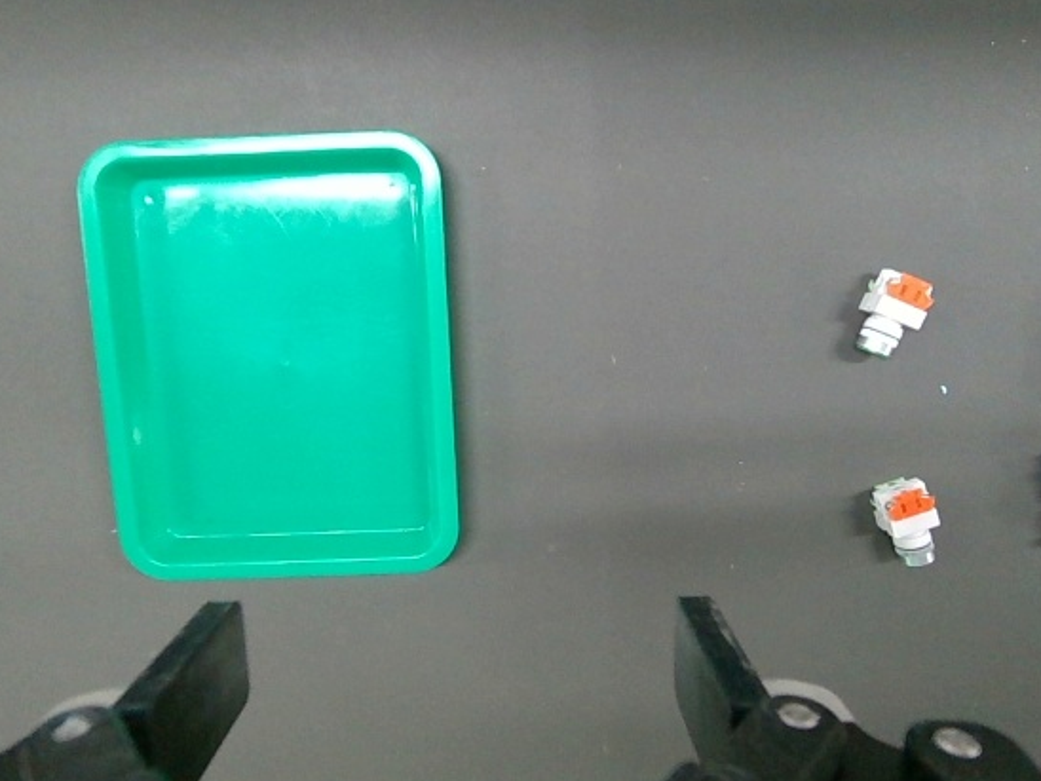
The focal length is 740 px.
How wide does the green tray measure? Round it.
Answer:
26 cm
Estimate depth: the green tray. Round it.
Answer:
56 cm
